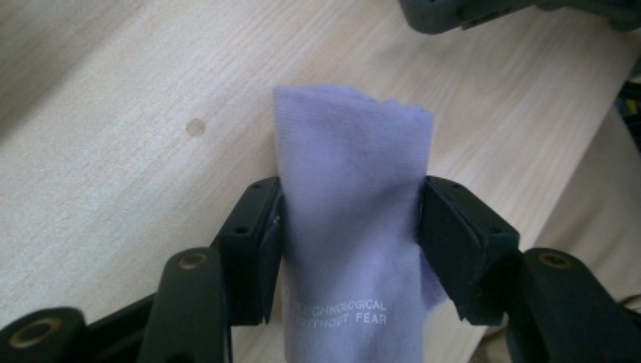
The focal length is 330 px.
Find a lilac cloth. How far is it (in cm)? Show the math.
Position in the image: (362, 288)
Edge pixels: (286, 227), (417, 221)
Size in pixels = √((417 - 286)² + (227 - 221)²) = 131 px
Real size ≈ 3.7 cm
Depth = focal length × real size / size in pixels = 330 × 3.7 / 131 = 9.3 cm
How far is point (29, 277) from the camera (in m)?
0.096
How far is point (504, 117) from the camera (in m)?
0.158
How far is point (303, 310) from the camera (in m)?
0.089
